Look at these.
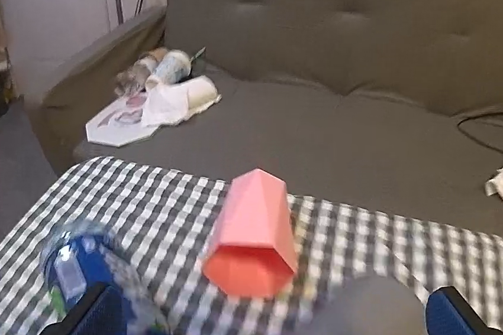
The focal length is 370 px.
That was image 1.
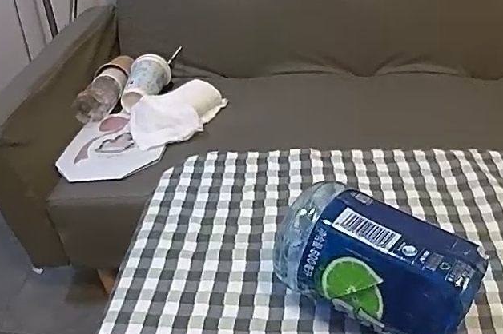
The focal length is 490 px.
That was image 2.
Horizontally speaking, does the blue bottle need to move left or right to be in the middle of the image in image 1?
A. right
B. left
A
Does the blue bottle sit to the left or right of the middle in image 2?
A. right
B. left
A
